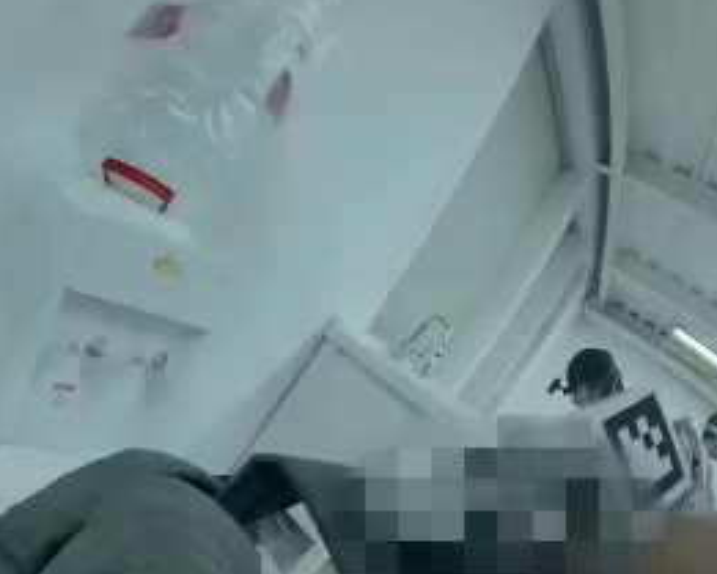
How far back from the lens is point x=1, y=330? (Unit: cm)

It's roughly 43 cm from the lens.

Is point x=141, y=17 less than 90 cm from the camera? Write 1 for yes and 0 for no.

1

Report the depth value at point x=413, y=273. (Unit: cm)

The depth is 198 cm.

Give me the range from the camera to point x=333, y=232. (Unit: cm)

Roughly 120 cm.

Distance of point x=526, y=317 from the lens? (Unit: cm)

Close to 373 cm.

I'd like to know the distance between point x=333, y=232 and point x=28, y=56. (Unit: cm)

Estimated: 86 cm.

